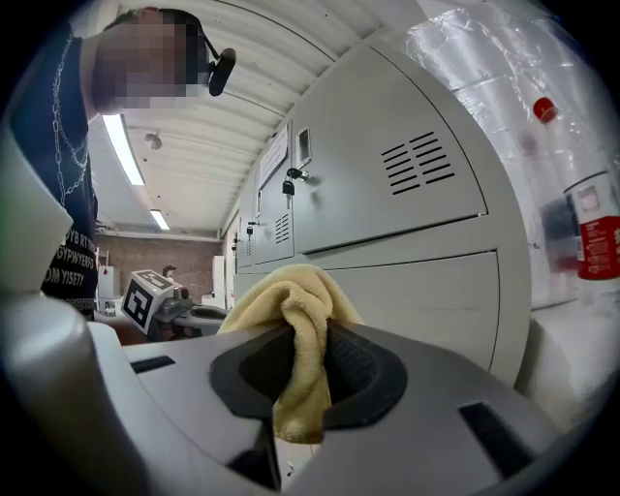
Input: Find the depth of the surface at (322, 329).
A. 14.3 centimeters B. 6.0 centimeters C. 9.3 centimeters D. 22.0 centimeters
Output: C. 9.3 centimeters
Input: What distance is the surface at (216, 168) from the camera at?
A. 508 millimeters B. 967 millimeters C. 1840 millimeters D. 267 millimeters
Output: C. 1840 millimeters
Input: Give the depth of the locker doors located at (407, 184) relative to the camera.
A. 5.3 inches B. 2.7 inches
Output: A. 5.3 inches
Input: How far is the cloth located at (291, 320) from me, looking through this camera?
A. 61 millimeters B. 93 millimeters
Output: B. 93 millimeters
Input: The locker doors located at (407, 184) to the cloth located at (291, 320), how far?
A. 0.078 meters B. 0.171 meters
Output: B. 0.171 meters
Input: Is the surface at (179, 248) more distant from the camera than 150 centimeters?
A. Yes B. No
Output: A. Yes
